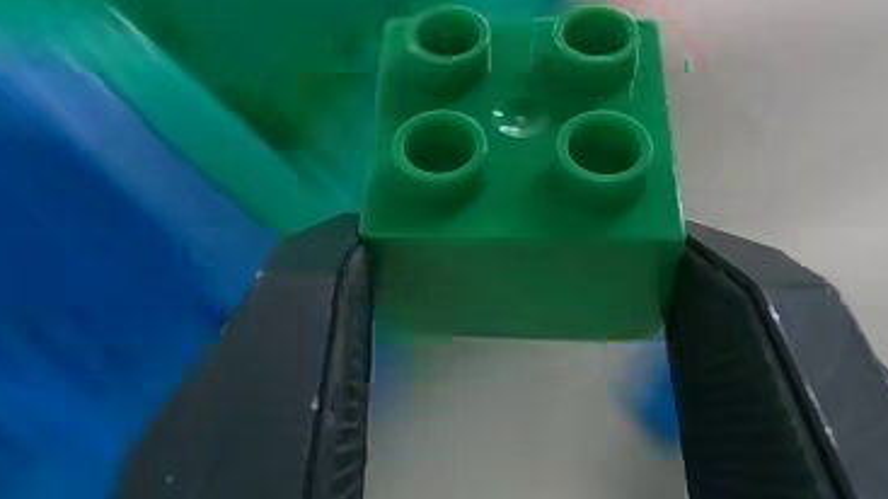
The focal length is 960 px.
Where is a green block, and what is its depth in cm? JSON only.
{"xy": [528, 165], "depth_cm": 10.1}
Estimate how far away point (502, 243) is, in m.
0.096
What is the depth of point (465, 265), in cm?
9.9
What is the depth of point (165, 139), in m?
0.147
